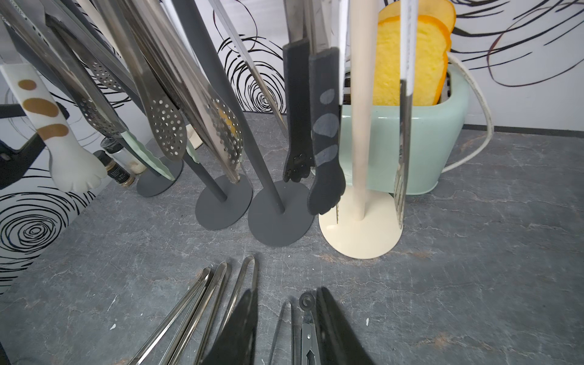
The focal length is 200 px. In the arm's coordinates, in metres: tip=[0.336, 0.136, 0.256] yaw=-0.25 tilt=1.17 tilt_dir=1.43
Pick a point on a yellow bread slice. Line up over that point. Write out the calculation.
Yellow bread slice: pixel (432, 43)
Spot straight below the gripper: (331, 340)
Offset right in the image ~ 0.163 m
Offset up in the image ~ 0.237 m
Image right, in the arm's axes = (cos(yaw), sin(yaw)) = (cos(-0.25), sin(-0.25)) = (0.969, -0.247)
Image up, in the arm's axes = (-sin(yaw), cos(yaw)) = (0.247, 0.969)
Move = offset right * image right + offset up * image up = 0.163 * (0.969, -0.247) + 0.237 * (0.247, 0.969) = (0.216, 0.189) m
Target = tip + move = (0.336, 0.136) + (0.216, 0.189) = (0.552, 0.325) m
Distance to move = sqrt(0.216**2 + 0.189**2) = 0.287 m
Lined up before moving (within 0.02 m)? 0.287 >= 0.02, so no
